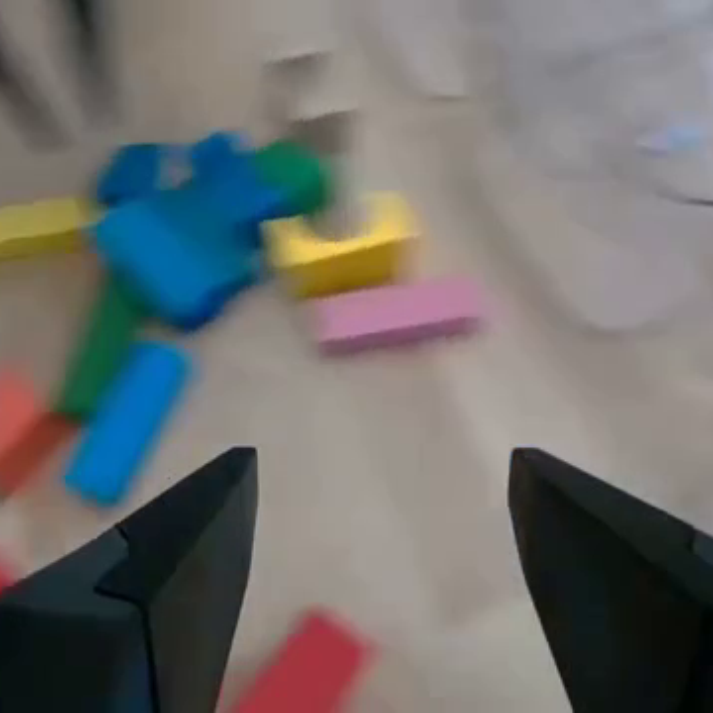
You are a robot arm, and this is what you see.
Query: Dragging the long blue block at (141, 397) to the right in the image: toward the centre or away from the centre?
Result: Toward the centre.
Query: If the long blue block at (141, 397) got shoved toward the yellow block at (16, 230), would it move to the right from the camera's view?
Result: No.
Query: Suppose the image is a map with north at the top. Is the long blue block at (141, 397) north of the yellow block at (16, 230)?
Result: No.
